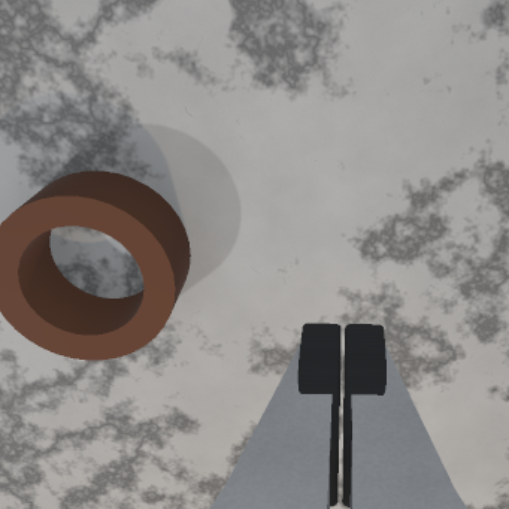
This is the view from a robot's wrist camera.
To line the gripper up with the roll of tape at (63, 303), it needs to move 0.190 m to the left.
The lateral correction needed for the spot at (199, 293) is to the left.
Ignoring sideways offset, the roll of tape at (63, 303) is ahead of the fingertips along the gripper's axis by 0.250 m.
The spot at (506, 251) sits 0.328 m from the gripper's fingertips.
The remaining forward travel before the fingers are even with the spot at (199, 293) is 0.276 m.
